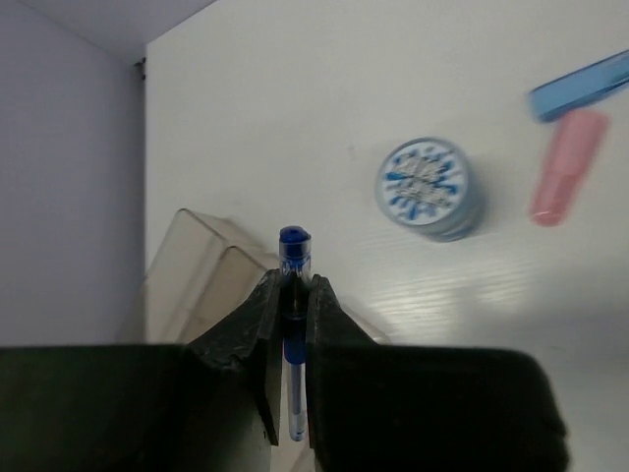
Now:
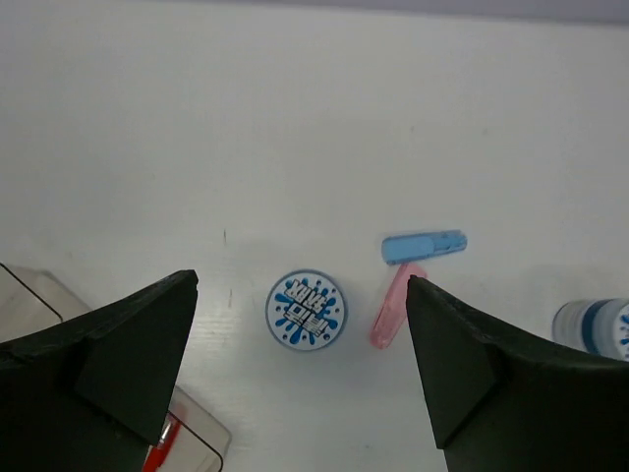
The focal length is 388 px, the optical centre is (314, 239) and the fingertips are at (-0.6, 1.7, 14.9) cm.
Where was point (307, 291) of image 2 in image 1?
[418, 161]
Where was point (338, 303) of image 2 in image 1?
[459, 165]
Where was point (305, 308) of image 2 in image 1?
[419, 180]
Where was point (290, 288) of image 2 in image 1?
[399, 164]
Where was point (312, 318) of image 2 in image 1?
[430, 189]
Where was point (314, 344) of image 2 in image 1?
[437, 215]
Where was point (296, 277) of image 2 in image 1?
[405, 151]
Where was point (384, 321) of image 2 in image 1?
[551, 190]
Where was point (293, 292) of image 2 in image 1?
[402, 167]
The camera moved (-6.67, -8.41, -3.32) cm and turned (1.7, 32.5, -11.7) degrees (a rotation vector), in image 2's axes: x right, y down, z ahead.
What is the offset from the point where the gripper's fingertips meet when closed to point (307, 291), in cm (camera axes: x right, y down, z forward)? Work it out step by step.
In image 1: (418, 161)
Lens distortion: small
Corrected for the turn = (418, 161) rotated by (-1.7, -32.5, 11.7) degrees = (206, 173)
Parallax in y = 173 - 291 = -118 px
Pixels from centre = 173 - 239 = -66 px
Depth = (focal length · move down - pixels from centre · move ahead) / parallax = (388 · (-8.41) - (-66) · (-3.32)) / (-118) = (-3263.08 - 219.12) / (-118) = -3482.2 / (-118) = 29.5 cm
Right of the camera = (x - centre x) · depth / focal length = (307 - 314) · 29.5 / 388 = -0.5 cm
Down from the camera = (y - centre y) · depth / focal length = (291 - 239) · 29.5 / 388 = 4.0 cm
Offset = (right, down, depth) - fingertips = (-0.5, 4.0, 29.5) - (-0.6, 1.7, 14.9) = (0.1, 2.3, 14.6) cm
Would the fingertips close on that exact spot? no
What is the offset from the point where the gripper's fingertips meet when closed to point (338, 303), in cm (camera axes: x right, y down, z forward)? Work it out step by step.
In image 1: (459, 165)
Lens distortion: small
Corrected for the turn = (459, 165) rotated by (-1.7, -32.5, 11.7) degrees = (243, 188)
Parallax in y = 188 - 303 = -115 px
Pixels from centre = 188 - 239 = -51 px
Depth = (focal length · move down - pixels from centre · move ahead) / parallax = (388 · (-8.41) - (-51) · (-3.32)) / (-115) = (-3263.08 - 169.32) / (-115) = -3432.4 / (-115) = 29.8 cm
Right of the camera = (x - centre x) · depth / focal length = (338 - 314) · 29.8 / 388 = 1.8 cm
Down from the camera = (y - centre y) · depth / focal length = (303 - 239) · 29.8 / 388 = 4.9 cm
Offset = (right, down, depth) - fingertips = (1.8, 4.9, 29.8) - (-0.6, 1.7, 14.9) = (2.4, 3.2, 14.9) cm
Would the fingertips close on that exact spot? no
